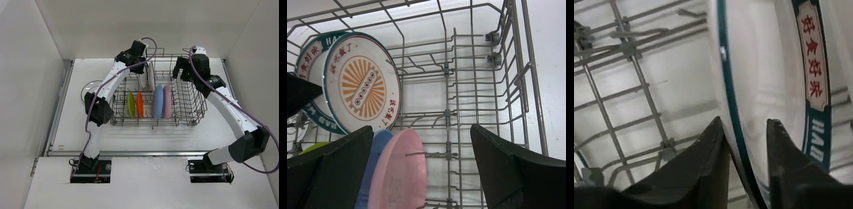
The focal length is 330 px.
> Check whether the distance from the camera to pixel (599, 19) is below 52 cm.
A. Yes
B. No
A
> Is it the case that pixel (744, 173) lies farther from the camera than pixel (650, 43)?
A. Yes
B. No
B
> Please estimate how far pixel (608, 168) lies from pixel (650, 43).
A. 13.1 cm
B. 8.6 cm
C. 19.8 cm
A
